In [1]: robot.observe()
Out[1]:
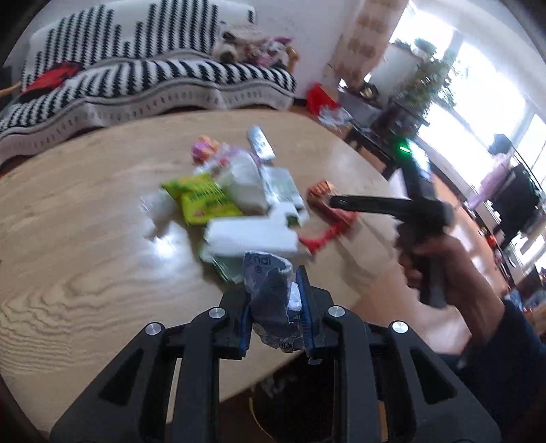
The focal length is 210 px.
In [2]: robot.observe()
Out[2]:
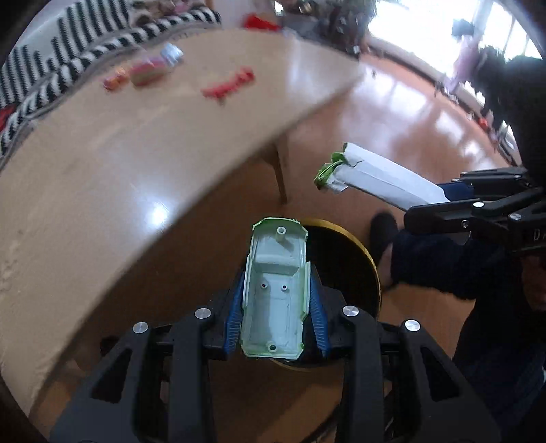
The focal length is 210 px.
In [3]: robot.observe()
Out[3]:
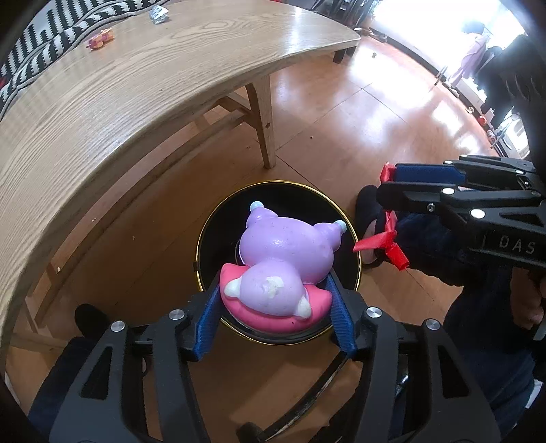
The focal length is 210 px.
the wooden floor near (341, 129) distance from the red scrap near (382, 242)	78.9 cm.
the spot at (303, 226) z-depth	11.2 cm.
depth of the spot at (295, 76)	87.6 cm.
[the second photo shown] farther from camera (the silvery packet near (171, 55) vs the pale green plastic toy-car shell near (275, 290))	The silvery packet.
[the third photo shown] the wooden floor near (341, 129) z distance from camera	76.5 cm.
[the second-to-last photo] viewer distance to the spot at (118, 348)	4.7 cm.
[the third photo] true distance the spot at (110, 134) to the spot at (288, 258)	14.5 cm.
